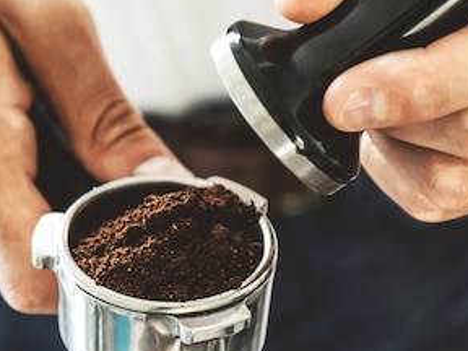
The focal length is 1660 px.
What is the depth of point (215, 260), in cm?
51.2
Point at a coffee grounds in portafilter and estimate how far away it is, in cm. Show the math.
Location: (176, 246)
Edges: (77, 262), (260, 233)
Span in the image = √((260 − 77)² + (262 − 233)²) = 185 px
True span ≈ 5.8 cm
Depth = focal length × true span ÷ span in the image = 1660 × 5.8 ÷ 185 = 52.0 cm
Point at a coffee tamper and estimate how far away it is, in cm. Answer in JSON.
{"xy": [338, 46], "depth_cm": 50.5}
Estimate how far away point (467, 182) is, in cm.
52.4
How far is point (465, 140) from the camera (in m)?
0.506
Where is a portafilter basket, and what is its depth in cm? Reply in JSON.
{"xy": [147, 325], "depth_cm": 48.9}
